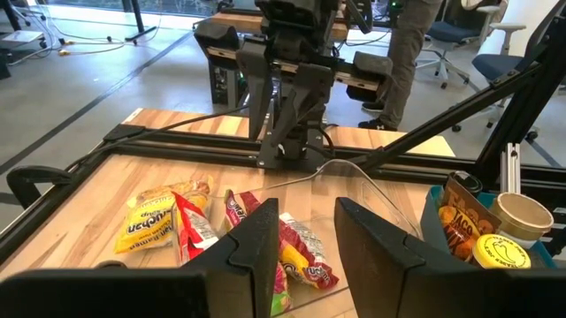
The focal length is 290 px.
**Measure the sideways offset of the ramen packet near 144,233 from the jaws. A rough figure will do.**
Left: 19cm.

**If I'm looking through this camera, how far away is the ramen packet near 144,233? A rough figure will do.**
37cm.

**Based on the hand-eye camera, up or down to aim at the ramen packet near 144,233?**
Down.

